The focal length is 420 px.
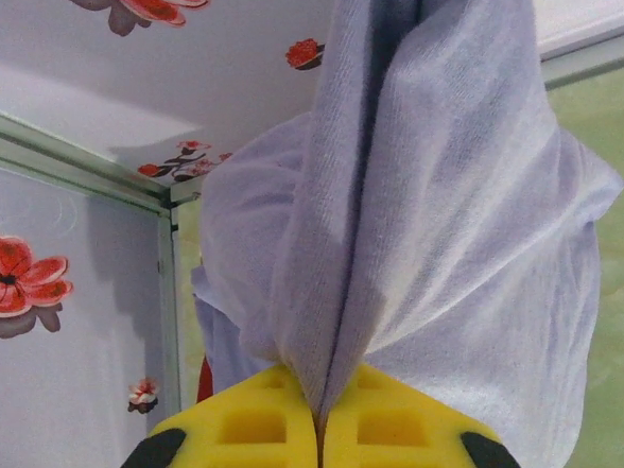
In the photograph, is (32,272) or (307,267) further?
(32,272)

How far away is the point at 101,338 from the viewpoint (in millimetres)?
428

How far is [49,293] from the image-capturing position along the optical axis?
0.387 meters

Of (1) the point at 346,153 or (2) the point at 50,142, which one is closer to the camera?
(1) the point at 346,153

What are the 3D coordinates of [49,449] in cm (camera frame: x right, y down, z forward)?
(-22.5, 18.4, 35.7)

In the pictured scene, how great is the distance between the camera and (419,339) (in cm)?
12.1

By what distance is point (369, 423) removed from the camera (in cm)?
7.1

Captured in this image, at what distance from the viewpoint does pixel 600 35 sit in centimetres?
34.1

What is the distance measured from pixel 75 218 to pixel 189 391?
216mm

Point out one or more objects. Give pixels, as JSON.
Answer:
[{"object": "lavender shirt", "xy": [444, 240]}]

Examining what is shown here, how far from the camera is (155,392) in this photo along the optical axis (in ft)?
1.540

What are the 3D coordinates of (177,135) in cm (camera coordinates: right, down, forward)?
(-13.3, -9.8, 41.4)

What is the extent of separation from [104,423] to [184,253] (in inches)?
7.38

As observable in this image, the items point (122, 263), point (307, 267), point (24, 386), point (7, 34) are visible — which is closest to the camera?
point (307, 267)

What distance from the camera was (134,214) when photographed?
497 mm

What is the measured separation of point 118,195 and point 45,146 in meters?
0.091

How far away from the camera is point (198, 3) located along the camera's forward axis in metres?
0.270

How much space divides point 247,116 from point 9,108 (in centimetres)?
19.8
